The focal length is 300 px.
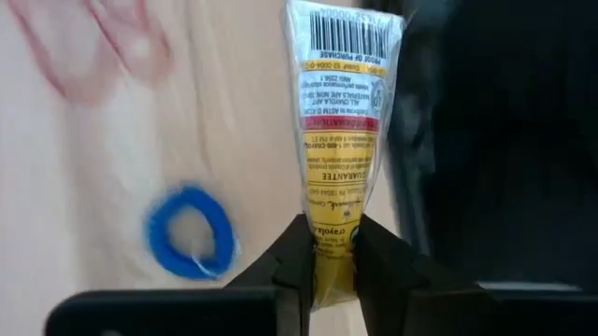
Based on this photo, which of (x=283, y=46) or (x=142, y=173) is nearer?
(x=142, y=173)

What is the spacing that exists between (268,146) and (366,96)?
10.0cm

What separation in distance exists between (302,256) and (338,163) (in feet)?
0.09

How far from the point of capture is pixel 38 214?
0.495ft

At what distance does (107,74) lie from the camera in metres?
0.16

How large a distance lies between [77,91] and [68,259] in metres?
0.09

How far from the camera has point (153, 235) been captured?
0.519 feet

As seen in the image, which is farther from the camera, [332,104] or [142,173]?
[142,173]

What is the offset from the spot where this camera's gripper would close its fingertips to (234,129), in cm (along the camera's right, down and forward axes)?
(-4.8, -4.3, 6.5)

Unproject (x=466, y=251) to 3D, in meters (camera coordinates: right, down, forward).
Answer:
(0.112, 0.054, 0.203)

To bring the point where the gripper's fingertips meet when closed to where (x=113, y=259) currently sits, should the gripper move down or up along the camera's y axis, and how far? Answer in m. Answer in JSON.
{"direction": "down", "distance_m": 0.027}

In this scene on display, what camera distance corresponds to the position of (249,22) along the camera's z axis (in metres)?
0.18

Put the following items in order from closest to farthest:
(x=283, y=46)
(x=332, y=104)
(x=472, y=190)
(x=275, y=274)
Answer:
(x=275, y=274) < (x=332, y=104) < (x=283, y=46) < (x=472, y=190)

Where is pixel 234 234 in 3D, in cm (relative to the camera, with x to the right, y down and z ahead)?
(-3.7, 3.5, 16.7)

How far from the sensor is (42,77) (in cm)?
15.5

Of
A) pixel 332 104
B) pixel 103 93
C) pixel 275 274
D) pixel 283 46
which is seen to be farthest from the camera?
pixel 283 46

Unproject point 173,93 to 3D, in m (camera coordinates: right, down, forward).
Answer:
(-0.071, -0.043, 0.168)

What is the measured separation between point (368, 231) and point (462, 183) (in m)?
0.15

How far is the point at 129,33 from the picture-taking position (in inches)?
6.51

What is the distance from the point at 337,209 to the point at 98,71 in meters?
0.15

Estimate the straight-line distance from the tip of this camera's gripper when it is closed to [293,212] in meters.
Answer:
0.07

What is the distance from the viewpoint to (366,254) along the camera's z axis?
0.08 metres

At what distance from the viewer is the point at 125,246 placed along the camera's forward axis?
0.16 m

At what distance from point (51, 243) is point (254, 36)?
15.5 centimetres

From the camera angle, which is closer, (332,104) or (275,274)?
(275,274)

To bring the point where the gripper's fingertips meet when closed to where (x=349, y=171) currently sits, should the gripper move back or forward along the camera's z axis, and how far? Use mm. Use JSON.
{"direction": "back", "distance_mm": 24}

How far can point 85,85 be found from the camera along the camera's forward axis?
0.522 feet
